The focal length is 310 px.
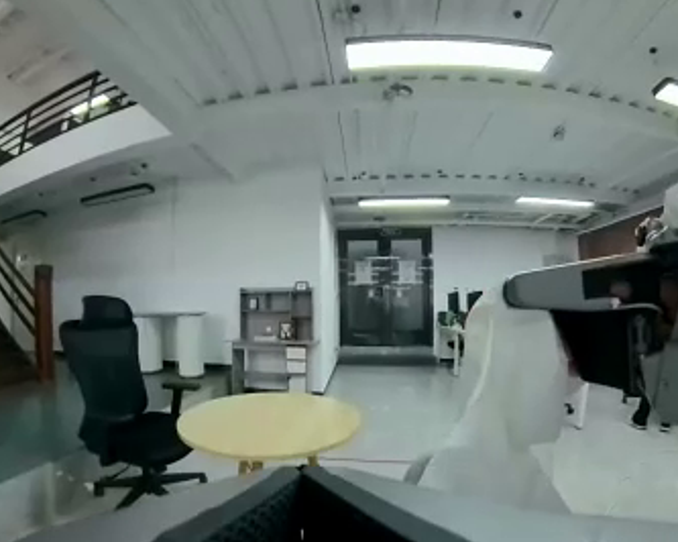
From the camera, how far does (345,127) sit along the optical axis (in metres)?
3.117

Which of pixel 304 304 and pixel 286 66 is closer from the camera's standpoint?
pixel 286 66

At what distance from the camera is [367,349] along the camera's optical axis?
536.9cm

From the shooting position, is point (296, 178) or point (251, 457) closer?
point (251, 457)

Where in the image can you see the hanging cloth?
(510, 392)

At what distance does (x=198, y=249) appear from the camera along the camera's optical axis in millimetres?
3684

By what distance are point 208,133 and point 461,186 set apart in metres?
3.351

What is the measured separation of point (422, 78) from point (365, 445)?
9.768 ft

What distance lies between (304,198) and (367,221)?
2043 millimetres

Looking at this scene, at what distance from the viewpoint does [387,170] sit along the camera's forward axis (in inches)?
163.98

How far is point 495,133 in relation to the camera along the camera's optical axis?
3151mm

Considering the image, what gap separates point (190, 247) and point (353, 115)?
2.491m

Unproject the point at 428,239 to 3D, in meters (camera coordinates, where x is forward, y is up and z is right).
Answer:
(5.565, 0.578, 1.605)

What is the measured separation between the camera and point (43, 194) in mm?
3431

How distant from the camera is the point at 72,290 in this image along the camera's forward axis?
3.693 meters

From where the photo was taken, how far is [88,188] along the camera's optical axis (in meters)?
3.547

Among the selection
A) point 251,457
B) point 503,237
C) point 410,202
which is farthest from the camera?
point 503,237

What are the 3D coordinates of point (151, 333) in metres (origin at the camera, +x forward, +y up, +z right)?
(3.266, -0.717, -2.266)
